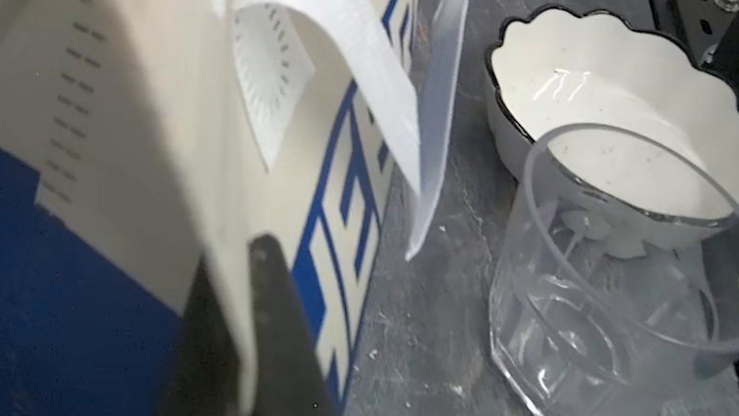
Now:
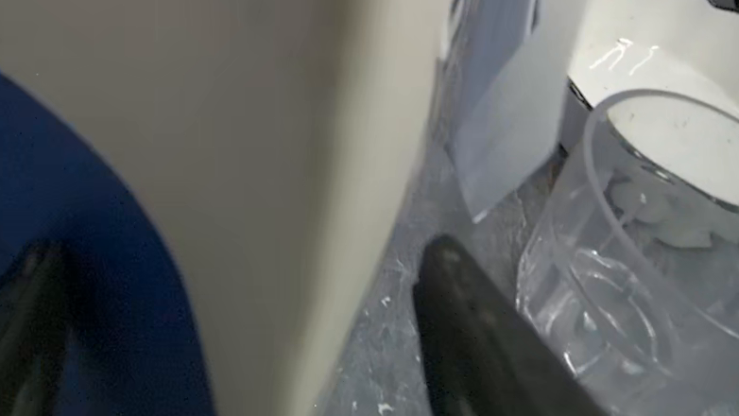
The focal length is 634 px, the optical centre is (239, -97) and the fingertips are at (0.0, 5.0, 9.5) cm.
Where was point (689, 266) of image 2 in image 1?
[635, 275]
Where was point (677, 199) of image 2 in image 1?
[614, 217]
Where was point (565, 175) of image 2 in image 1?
[517, 209]
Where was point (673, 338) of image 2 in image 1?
[628, 344]
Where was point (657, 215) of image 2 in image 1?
[601, 232]
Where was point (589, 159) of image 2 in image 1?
[531, 195]
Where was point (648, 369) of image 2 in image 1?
[607, 380]
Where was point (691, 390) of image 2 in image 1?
[646, 394]
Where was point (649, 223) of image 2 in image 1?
[597, 240]
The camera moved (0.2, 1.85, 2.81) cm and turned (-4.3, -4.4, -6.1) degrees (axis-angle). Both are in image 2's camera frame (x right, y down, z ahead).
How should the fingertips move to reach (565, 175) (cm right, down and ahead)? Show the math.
Same point in image 1: (517, 209)
Lens distortion: small
Without the rotation = (517, 209) rotated by (4.3, 4.4, 6.1) degrees = (534, 192)
Disparity in x = 534 − 565 = -31 px
Pixels from centre = 534 − 239 = 295 px
Depth = (focal length × move right − pixels from centre × move ahead) ÷ disparity = (634 × 0.2 − 295 × 2.81) ÷ (-31) = (126.8 − 828.95) ÷ (-31) = -702.15 ÷ (-31) = 22.6 cm
Right of the camera ≈ 11.7 cm
Down from the camera ≈ 9.1 cm
From the fingertips = (right, down, depth) − fingertips = (11.7, 9.1, 22.6) − (0.0, 5.0, 9.5) = (11.7, 4.1, 13.1) cm
Between the fingers? no
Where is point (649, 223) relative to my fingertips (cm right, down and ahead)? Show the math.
Same point in image 1: (597, 240)
Lens distortion: small
Without the rotation = (597, 240) rotated by (4.3, 4.4, 6.1) degrees = (612, 233)
Disparity in x = 612 − 649 = -37 px
Pixels from centre = 612 − 239 = 373 px
Depth = (focal length × move right − pixels from centre × move ahead) ÷ disparity = (634 × 0.2 − 373 × 2.81) ÷ (-37) = (126.8 − 1048.13) ÷ (-37) = -921.33 ÷ (-37) = 24.9 cm
Right of the camera ≈ 16.2 cm
Down from the camera ≈ 11.8 cm
From the fingertips = (right, down, depth) − fingertips = (16.2, 11.8, 24.9) − (0.0, 5.0, 9.5) = (16.2, 6.8, 15.4) cm
Between the fingers? no
